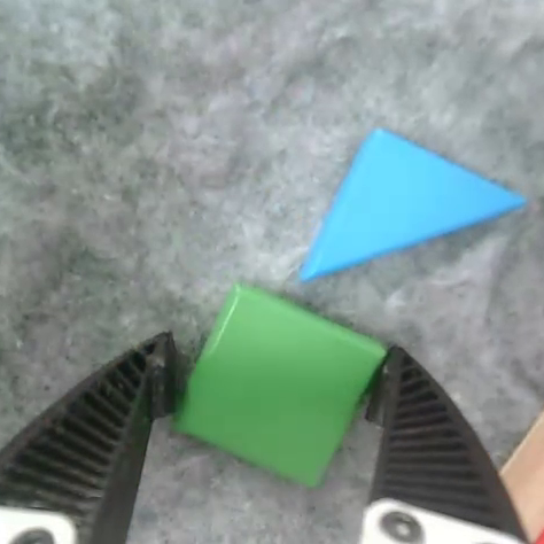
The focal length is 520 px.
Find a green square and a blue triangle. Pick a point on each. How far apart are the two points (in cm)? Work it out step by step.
Green square: pixel (281, 382), depth: about 11.8 cm
Blue triangle: pixel (402, 201), depth: about 11.2 cm
Offset across the image: about 4.7 cm
Depth offset = 11.8 - 11.2 = 0.6 cm
Distance = sqrt(offset across the image^2 + depth offset^2) = sqrt(4.7^2 + 0.6^2) = 4.7 cm
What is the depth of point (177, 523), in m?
0.134
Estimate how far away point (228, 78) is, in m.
0.118
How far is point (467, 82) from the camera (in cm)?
11.2
